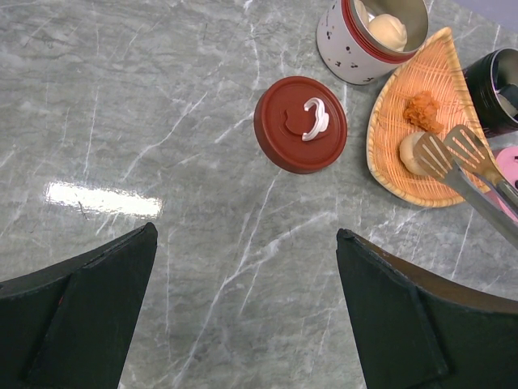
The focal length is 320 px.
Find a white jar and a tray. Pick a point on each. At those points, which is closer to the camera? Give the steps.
White jar: at (340, 40), depth: about 36.6 cm
Tray: at (396, 93), depth: about 41.9 cm
Depths: 36.6 < 41.9
Closer: white jar
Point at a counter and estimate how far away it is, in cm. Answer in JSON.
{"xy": [162, 97], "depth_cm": 33.3}
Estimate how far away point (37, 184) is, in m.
0.283
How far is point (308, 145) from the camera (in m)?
0.368
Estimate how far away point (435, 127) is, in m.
0.429
